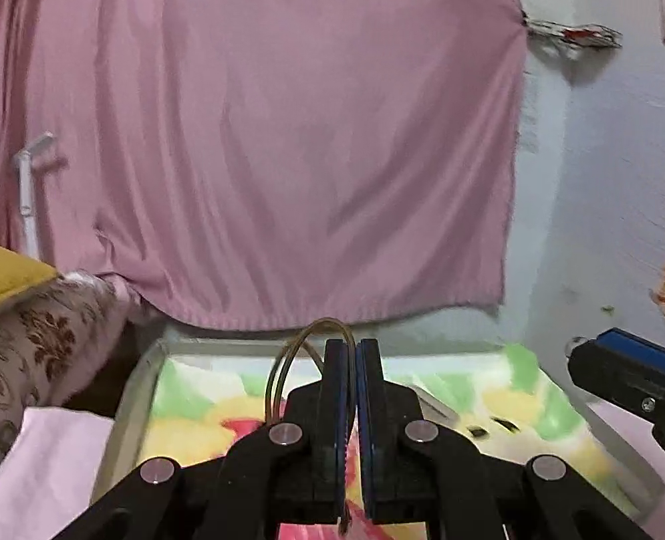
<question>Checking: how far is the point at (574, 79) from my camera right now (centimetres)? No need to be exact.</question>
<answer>Roughly 114cm from the viewpoint.</answer>
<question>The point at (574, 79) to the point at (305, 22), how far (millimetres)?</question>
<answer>My estimate is 937mm.</answer>
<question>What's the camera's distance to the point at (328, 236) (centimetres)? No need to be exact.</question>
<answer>121cm.</answer>
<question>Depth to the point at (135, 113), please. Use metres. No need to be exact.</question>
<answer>The camera is 1.01m from the point at (135, 113).</answer>
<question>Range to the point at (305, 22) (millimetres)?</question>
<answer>Maybe 969mm.</answer>
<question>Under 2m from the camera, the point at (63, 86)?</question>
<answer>Yep</answer>
